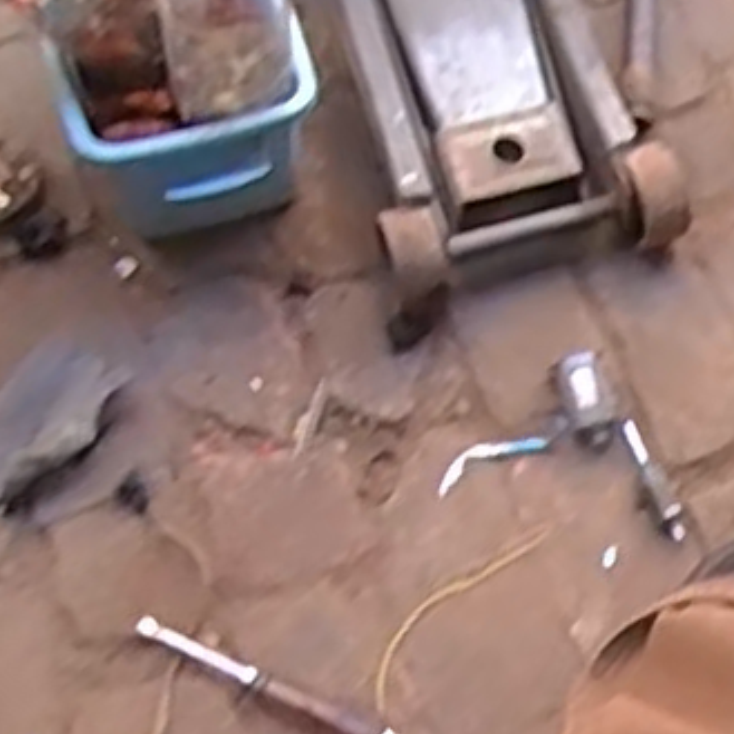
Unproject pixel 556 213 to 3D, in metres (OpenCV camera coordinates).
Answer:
(0.164, -0.133, 1.127)

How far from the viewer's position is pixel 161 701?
100.4 cm

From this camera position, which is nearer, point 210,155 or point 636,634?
point 636,634

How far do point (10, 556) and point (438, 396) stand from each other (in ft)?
1.11

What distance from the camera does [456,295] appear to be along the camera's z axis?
3.704 feet

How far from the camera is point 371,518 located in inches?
41.80

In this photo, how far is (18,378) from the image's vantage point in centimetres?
108.2

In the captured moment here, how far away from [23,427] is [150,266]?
16.8 cm

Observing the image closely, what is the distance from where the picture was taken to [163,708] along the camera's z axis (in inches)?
39.45

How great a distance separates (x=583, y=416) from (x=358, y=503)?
0.19 m

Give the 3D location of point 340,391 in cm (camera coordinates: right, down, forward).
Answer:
(-2.0, 1.8, 110.5)

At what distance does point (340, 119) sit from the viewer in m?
1.24

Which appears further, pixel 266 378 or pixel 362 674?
pixel 266 378

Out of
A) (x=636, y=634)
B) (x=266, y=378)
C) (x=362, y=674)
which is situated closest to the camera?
(x=636, y=634)

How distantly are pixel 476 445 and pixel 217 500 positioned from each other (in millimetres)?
204

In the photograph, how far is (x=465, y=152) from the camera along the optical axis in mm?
1112

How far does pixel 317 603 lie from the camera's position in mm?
1035

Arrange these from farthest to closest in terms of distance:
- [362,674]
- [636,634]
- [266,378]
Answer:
[266,378] > [362,674] > [636,634]

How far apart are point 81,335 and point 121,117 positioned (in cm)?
17.8

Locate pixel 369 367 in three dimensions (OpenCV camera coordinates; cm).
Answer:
(0.3, -0.1, 111.4)

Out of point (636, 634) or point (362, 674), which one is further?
point (362, 674)

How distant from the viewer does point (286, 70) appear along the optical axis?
103.6 centimetres

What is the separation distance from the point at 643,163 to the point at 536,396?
0.22 metres
